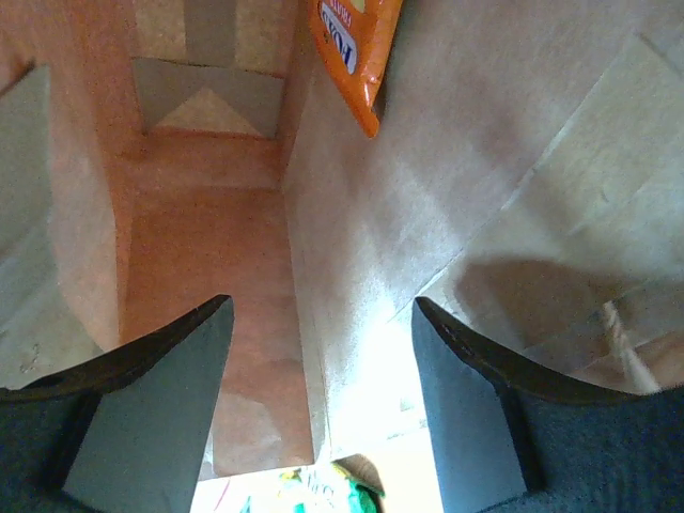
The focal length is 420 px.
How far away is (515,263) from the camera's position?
12.3 centimetres

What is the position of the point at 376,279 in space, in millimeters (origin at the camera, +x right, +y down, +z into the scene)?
(18, 13, 203)

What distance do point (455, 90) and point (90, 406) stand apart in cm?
13.2

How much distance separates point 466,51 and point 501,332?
3.53 inches

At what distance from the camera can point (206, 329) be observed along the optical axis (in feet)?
0.39

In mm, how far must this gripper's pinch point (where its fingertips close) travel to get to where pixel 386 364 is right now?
72

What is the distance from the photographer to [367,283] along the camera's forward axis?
0.21 m

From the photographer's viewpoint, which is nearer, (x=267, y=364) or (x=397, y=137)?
(x=397, y=137)

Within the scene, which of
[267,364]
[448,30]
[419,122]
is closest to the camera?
[448,30]

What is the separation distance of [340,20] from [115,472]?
0.18 m

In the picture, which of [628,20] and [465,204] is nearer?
[628,20]

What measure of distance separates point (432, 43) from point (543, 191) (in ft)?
0.23

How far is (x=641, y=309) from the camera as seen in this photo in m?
0.09

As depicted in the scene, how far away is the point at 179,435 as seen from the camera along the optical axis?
0.327ft

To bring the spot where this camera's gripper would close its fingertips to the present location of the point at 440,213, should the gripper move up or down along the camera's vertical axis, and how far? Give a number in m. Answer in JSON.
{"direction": "up", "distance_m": 0.034}

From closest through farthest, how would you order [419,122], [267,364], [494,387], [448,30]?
[494,387] < [448,30] < [419,122] < [267,364]

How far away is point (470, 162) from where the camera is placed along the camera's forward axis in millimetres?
135

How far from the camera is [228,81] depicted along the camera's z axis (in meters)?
0.28

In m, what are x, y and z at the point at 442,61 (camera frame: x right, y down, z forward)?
(0.035, -0.066, 0.141)

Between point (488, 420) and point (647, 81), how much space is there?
7.5cm

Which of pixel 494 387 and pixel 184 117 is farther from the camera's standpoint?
pixel 184 117

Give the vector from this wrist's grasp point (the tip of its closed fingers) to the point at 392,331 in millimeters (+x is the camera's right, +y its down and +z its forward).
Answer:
(31, 17, 45)

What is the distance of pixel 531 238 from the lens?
0.383 feet

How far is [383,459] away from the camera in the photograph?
0.25 meters

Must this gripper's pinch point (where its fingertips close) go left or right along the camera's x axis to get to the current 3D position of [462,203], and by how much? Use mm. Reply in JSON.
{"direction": "right", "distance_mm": 48}

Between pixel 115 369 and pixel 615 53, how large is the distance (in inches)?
4.87

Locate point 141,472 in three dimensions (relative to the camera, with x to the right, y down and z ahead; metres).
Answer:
(-0.039, 0.043, 0.081)
